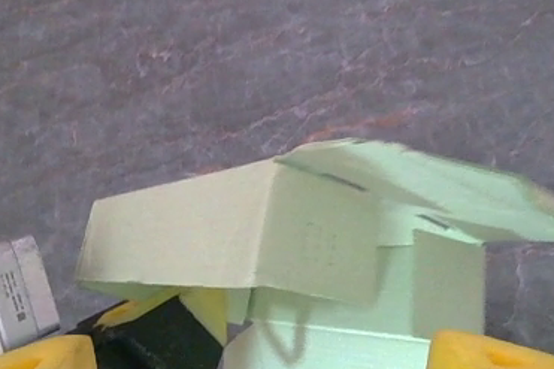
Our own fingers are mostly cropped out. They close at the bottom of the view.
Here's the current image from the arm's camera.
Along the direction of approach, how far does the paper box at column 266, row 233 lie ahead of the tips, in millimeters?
67
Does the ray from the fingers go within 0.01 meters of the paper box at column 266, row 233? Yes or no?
no
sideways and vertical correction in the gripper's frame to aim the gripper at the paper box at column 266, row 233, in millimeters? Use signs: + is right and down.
[2, 23]
